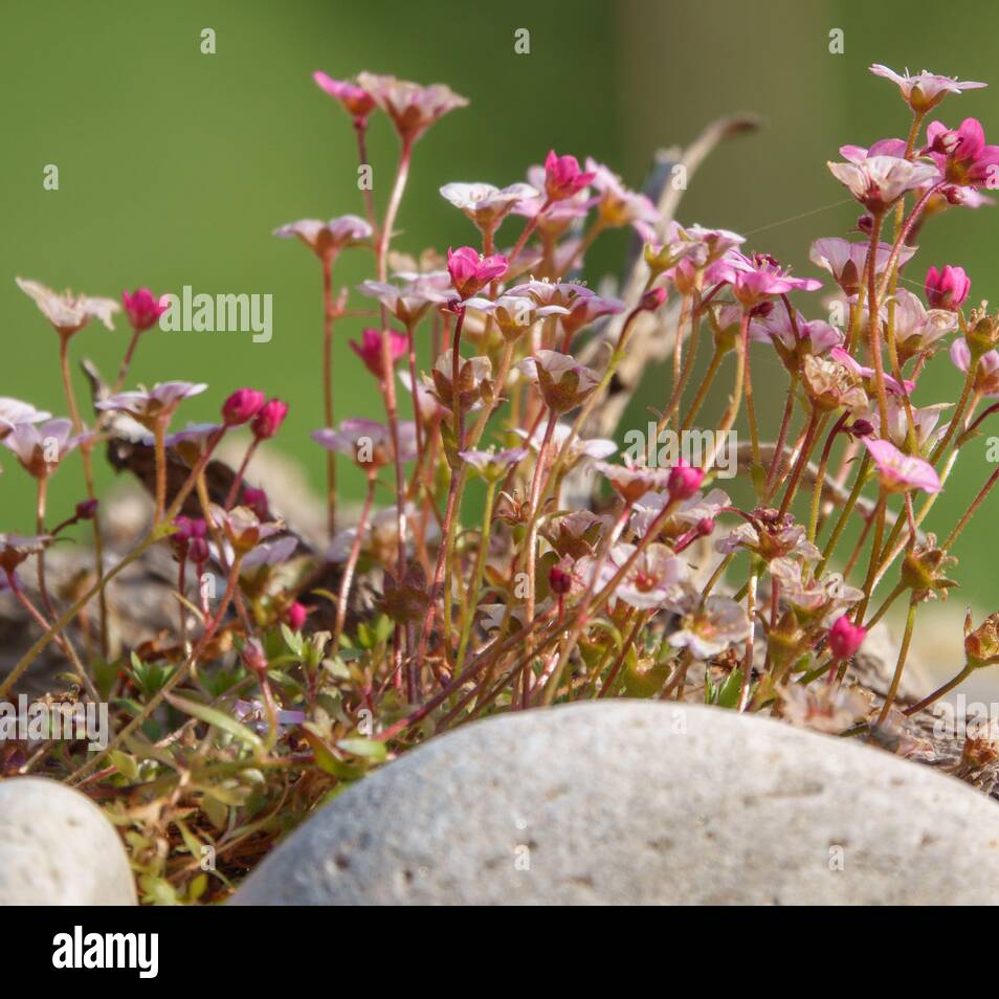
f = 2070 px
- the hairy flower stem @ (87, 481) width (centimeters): 0.1
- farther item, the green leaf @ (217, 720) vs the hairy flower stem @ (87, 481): hairy flower stem
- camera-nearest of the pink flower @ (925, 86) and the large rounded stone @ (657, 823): large rounded stone
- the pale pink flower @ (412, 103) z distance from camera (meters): 0.259
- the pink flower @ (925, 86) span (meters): 0.014
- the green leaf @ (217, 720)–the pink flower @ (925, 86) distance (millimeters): 111
